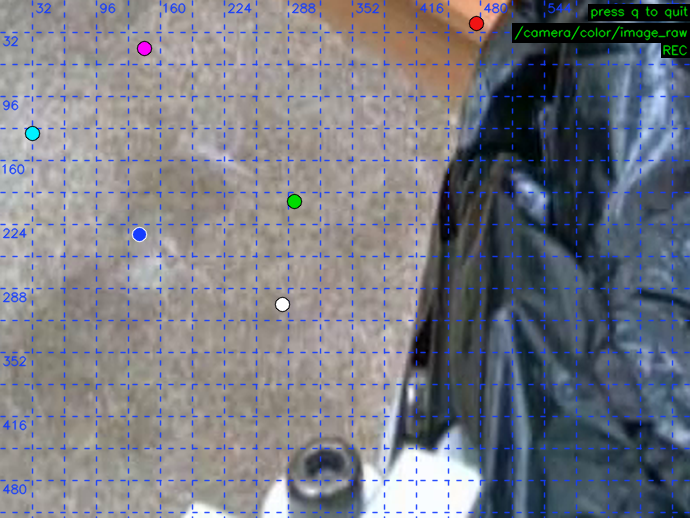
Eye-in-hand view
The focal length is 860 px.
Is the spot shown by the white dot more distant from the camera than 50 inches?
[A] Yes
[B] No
B
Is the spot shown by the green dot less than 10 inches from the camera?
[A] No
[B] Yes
A
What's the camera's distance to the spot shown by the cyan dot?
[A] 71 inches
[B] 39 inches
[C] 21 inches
C
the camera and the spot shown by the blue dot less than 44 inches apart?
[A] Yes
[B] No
A
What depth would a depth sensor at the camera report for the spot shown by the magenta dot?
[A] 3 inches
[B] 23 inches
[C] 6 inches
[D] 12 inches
B
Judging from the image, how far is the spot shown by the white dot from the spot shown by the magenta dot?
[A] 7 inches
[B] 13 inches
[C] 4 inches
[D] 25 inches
A
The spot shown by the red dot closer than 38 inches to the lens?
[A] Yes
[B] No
A
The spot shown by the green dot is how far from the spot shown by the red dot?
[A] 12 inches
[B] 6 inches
B
